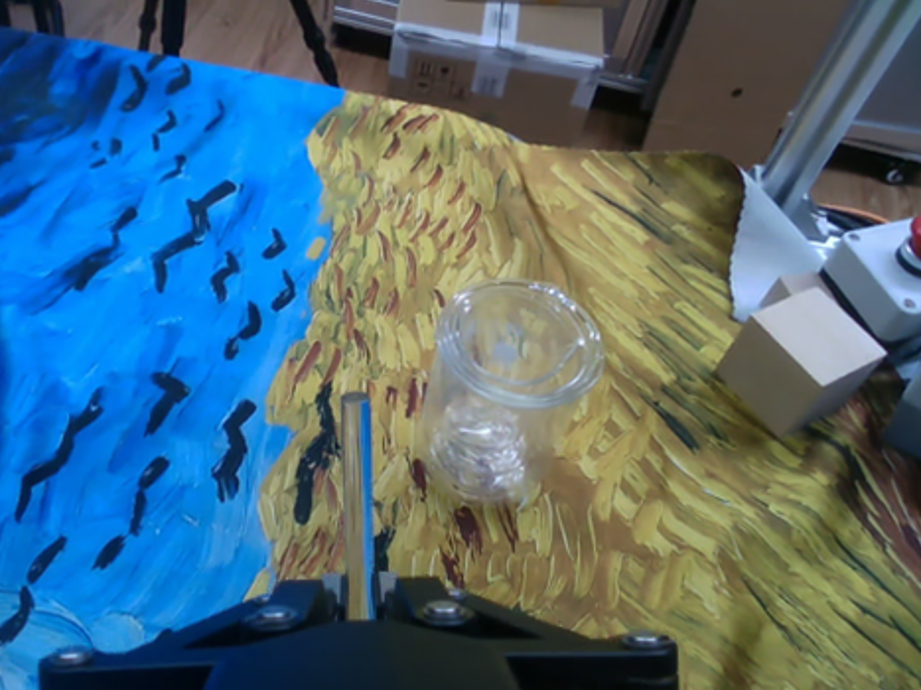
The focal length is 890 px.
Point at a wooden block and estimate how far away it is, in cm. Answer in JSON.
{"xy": [797, 361], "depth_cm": 52.2}
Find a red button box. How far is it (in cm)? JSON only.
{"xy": [906, 263], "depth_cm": 56.4}
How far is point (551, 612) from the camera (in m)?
0.470
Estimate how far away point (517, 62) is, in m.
1.621
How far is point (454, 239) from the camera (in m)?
0.638
